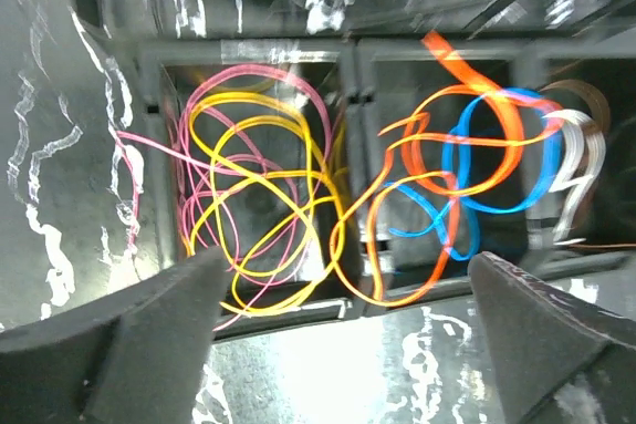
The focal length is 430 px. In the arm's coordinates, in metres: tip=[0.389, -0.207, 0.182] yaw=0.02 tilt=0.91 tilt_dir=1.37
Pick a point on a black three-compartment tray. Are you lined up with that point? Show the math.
Black three-compartment tray: pixel (372, 80)
Where the gripper would land, going straight down: (288, 233)
Offset right in the picture ≈ 0.040 m
Offset up in the picture ≈ 0.095 m
Picture right, in the arm's axes = (cos(yaw), sin(yaw)) = (cos(0.02), sin(0.02)) = (1.000, 0.020)
Picture up, in the arm's axes = (-sin(yaw), cos(yaw)) = (-0.020, 1.000)
Move = offset right · picture right + offset up · picture up = 0.040 · (1.000, 0.020) + 0.095 · (-0.020, 1.000) = (0.038, 0.096) m
Target = tip + move = (0.389, -0.207) + (0.038, 0.096) = (0.427, -0.111) m
Distance to move = √(0.038² + 0.096²) = 0.103 m
Lined up (within 0.02 m)? 0.103 ≥ 0.02, so no
